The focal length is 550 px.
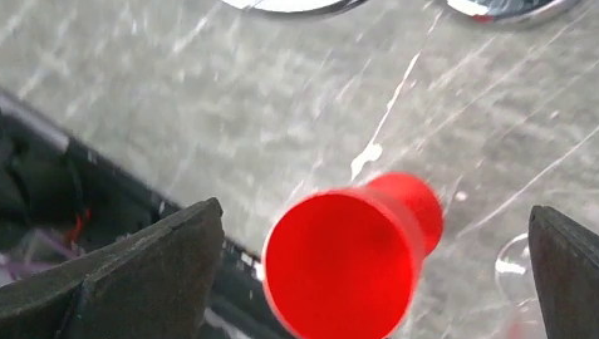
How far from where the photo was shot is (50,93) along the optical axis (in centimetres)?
56.0

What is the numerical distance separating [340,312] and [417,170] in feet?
0.518

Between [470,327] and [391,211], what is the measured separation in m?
0.202

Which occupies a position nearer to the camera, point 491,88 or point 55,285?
point 55,285

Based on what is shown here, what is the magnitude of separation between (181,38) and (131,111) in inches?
3.28

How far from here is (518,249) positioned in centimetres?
40.3

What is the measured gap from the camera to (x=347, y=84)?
44.6 cm

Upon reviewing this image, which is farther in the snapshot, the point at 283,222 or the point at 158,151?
the point at 158,151

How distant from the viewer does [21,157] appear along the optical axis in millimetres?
524

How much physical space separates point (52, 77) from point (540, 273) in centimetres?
53.0

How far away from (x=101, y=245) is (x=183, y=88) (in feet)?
0.544

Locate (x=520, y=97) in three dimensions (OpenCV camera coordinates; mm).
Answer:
(168, -55, 393)

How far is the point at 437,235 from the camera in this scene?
1.386 feet

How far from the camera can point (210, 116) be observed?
19.54 inches

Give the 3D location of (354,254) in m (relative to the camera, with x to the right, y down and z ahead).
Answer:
(0.037, 0.055, 0.355)

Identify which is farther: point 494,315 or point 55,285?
point 494,315

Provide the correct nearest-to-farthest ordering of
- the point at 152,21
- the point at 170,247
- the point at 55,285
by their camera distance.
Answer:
the point at 55,285 < the point at 170,247 < the point at 152,21

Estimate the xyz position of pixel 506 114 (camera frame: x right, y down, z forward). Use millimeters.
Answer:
(159, -42, 398)

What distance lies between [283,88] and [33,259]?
0.299 meters

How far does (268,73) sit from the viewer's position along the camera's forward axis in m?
0.472

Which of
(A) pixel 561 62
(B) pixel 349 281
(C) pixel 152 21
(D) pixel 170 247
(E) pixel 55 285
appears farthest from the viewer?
(C) pixel 152 21

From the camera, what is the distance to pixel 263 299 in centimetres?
49.1

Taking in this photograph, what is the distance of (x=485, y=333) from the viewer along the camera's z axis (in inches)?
16.48
